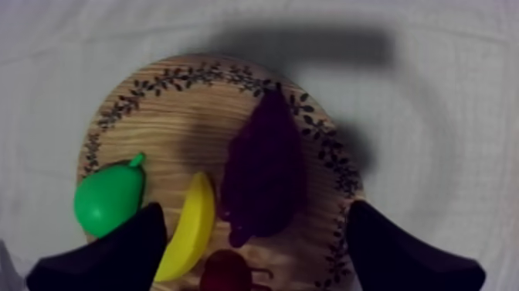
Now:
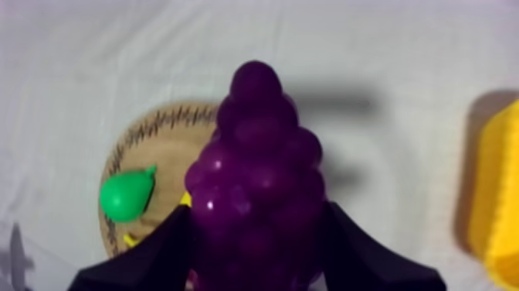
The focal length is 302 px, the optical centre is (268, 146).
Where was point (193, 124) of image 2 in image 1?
[186, 89]
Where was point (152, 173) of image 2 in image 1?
[140, 164]
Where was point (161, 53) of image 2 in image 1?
[131, 1]
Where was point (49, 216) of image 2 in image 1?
[31, 229]
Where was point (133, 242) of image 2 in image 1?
hidden
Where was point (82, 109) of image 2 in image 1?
[43, 93]
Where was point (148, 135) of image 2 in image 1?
[127, 113]
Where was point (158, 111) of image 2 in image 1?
[136, 79]
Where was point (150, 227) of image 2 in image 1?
hidden
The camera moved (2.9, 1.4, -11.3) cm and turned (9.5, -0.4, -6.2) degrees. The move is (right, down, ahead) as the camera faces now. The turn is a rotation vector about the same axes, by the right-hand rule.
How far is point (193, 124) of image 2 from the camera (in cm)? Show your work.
Same point in image 1: (186, 89)
Lens distortion: small
With the camera's turn undone = (186, 89) rotated by (-9.5, 0.4, 6.2) degrees = (194, 132)
Parallax in y = 132 - 124 = 8 px, too small to triangulate
Depth by eye ≈ 38.2 cm
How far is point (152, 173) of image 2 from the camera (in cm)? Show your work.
Same point in image 1: (140, 164)
Lens distortion: too large to triangulate
Depth by eye ≈ 39.4 cm
